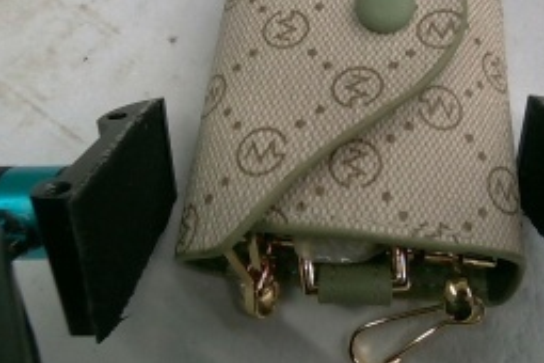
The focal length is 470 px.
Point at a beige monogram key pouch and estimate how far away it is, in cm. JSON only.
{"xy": [355, 159], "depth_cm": 7.4}
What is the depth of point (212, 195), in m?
0.071
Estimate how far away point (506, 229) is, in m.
0.076
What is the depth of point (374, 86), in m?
0.074
